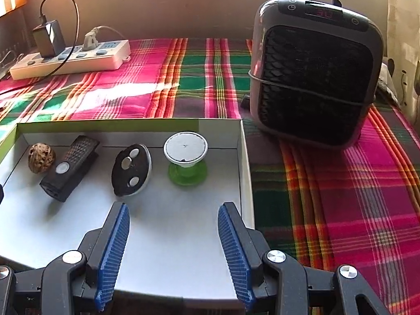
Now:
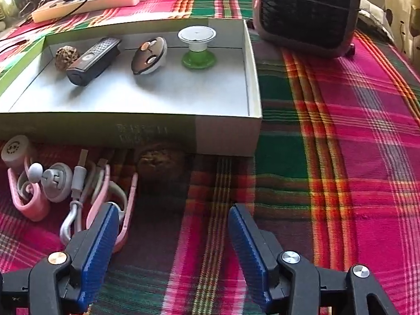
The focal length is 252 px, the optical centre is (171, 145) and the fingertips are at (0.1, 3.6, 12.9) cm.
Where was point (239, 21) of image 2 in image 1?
[235, 121]
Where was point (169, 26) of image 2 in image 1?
[153, 126]
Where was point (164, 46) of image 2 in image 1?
[149, 161]
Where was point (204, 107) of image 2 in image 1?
[193, 244]
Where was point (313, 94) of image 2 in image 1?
[314, 212]
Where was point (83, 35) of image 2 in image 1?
[58, 127]
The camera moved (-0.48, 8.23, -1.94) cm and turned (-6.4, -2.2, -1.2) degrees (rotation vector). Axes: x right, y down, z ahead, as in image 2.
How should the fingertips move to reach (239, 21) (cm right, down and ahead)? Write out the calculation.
In image 1: (235, 121)
Lens distortion: too large to triangulate
Depth ≈ 22.3 cm
Right of the camera ≈ 6.8 cm
Down from the camera ≈ -12.4 cm
Offset = (right, down, depth) − fingertips = (6.8, -12.4, 22.3) − (0.1, 3.6, 12.9) = (6.7, -16.0, 9.4) cm
Between the fingers? no
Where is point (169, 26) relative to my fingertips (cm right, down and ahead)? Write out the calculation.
In image 1: (153, 126)
Lens distortion: too large to triangulate
Depth ≈ 24.2 cm
Right of the camera ≈ -0.2 cm
Down from the camera ≈ -12.4 cm
Offset = (right, down, depth) − fingertips = (-0.2, -12.4, 24.2) − (0.1, 3.6, 12.9) = (-0.3, -16.0, 11.3) cm
Between the fingers? no
